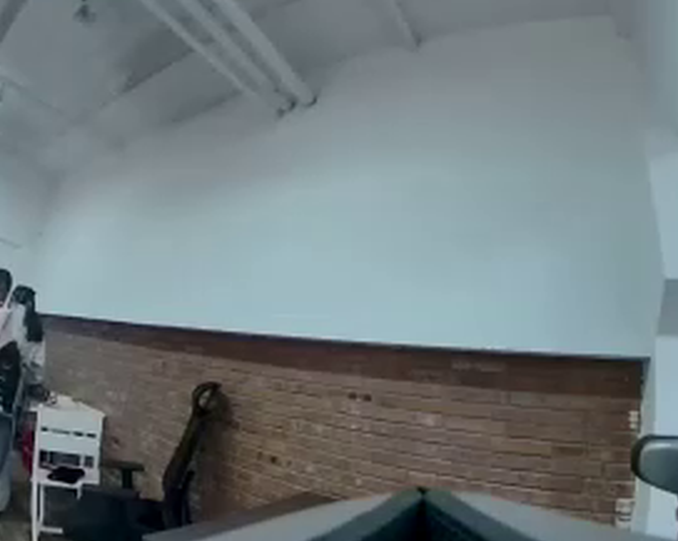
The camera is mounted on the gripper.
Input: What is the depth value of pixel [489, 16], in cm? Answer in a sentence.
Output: Pixel [489, 16] sits 163.7 centimeters from the camera.
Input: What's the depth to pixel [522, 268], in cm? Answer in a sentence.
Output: Seen from the camera, pixel [522, 268] lies at a depth of 122.1 centimeters.
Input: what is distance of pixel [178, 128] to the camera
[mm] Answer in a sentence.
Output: From the lens, pixel [178, 128] is about 2936 millimeters away.
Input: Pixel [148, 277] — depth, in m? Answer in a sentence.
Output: The estimated depth of pixel [148, 277] from the camera is 2.427 meters.
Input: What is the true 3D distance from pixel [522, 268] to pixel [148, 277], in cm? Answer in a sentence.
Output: The estimated distance from pixel [148, 277] to pixel [522, 268] is 225.3 centimeters.
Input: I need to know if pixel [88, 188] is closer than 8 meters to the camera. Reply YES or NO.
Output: YES
